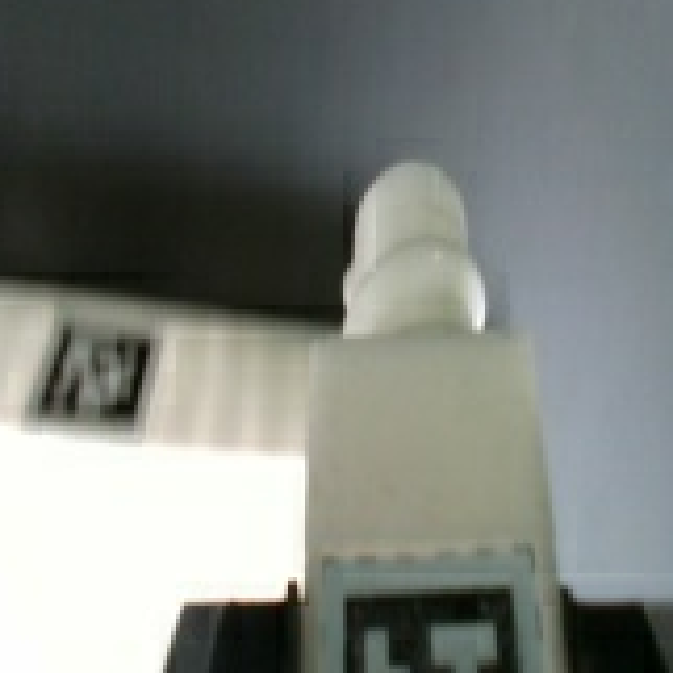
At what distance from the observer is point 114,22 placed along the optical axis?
0.476 ft

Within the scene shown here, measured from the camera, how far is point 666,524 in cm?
19.7

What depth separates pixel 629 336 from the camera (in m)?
0.174

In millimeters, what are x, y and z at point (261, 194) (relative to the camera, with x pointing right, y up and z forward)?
(-18, 19, 159)

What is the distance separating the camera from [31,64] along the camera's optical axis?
0.148 metres

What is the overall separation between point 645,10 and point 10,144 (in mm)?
144

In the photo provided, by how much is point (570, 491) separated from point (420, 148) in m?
0.080

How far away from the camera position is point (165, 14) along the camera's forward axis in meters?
0.145

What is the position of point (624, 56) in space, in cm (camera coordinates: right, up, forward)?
(6.7, 3.7, 14.8)

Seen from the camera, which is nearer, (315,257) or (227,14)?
(227,14)

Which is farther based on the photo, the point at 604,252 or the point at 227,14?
the point at 604,252

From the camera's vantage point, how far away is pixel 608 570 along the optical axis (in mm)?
204

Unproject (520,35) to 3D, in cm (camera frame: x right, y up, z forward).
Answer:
(4.2, 3.9, 14.7)

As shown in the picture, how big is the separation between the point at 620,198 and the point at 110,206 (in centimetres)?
12.4

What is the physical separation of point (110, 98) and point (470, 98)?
0.081 m

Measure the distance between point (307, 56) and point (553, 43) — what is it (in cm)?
5.7

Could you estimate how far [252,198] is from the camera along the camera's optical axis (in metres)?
0.159

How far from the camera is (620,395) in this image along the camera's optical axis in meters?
0.181

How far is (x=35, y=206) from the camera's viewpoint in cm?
15.9
